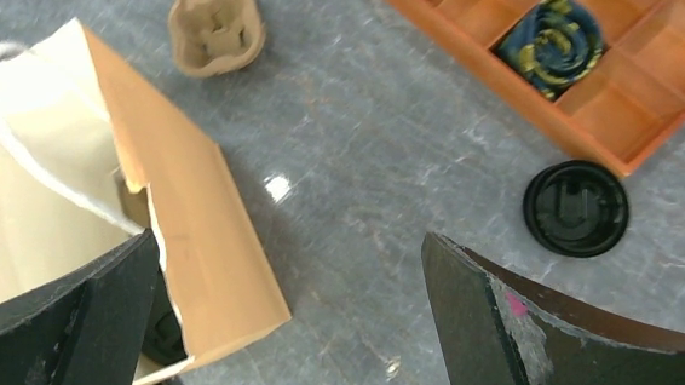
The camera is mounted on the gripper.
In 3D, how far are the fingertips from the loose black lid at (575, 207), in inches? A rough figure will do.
16 in
